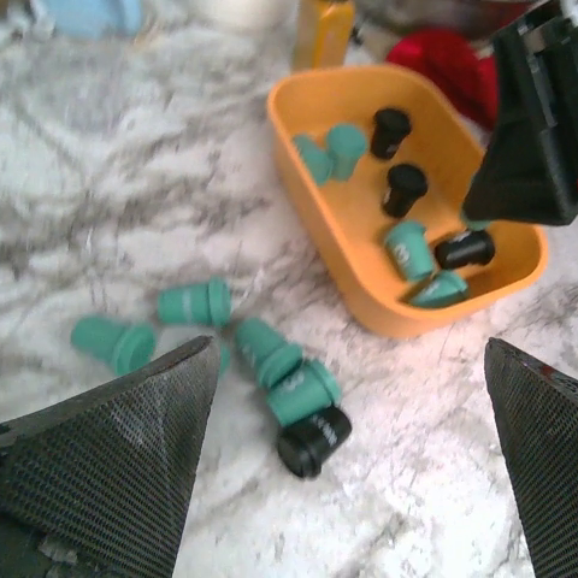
If the robot grabbed at the view's centre and missed the black cup-shaped capsule seen at (391,121), which way should the next attempt move, right or left? right
To put the black cup-shaped capsule seen at (391,121) at the image centre by sliding the object itself, should it move left or right? left
